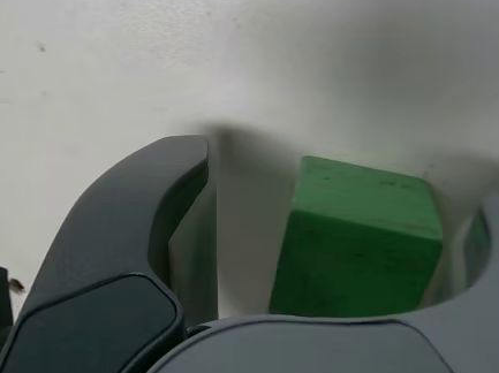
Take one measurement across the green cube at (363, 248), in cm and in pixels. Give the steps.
Actual span ~ 3.8 cm
Edges: (286, 233), (436, 263)
Span in pixels = sqrt((436 - 286)**2 + (263 - 233)**2) = 153 px
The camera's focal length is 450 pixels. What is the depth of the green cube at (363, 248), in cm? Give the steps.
Distance from the camera = focal length * actual span / span in pixels = 450 * 3.8 / 153 = 11.2 cm
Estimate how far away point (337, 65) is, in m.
0.135
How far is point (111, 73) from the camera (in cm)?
15.7
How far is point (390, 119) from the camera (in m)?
0.138
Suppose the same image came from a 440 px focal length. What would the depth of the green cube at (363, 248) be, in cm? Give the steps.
Distance from the camera = focal length * actual span / span in pixels = 440 * 3.8 / 153 = 10.9 cm
